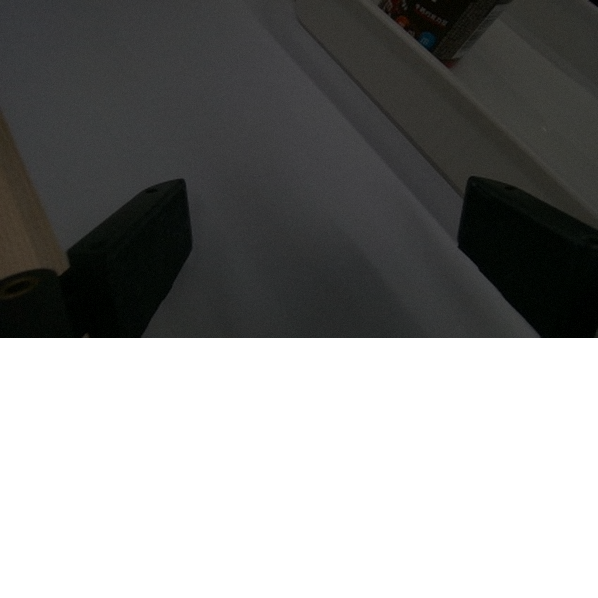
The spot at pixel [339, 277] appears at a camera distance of 4.7 inches.
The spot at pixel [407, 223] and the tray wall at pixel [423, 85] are 2.5 inches apart.
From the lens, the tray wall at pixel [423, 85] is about 5.4 inches away.
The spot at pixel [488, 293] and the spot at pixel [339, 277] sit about 2.8 inches from each other.
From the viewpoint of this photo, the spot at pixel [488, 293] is 5.3 inches away.
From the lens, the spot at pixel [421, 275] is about 5.1 inches away.
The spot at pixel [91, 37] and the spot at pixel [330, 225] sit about 5.5 inches from each other.
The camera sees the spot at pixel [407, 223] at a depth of 5.5 inches.
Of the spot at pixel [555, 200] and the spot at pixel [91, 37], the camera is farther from the spot at pixel [91, 37].
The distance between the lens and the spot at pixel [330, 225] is 5.1 inches.
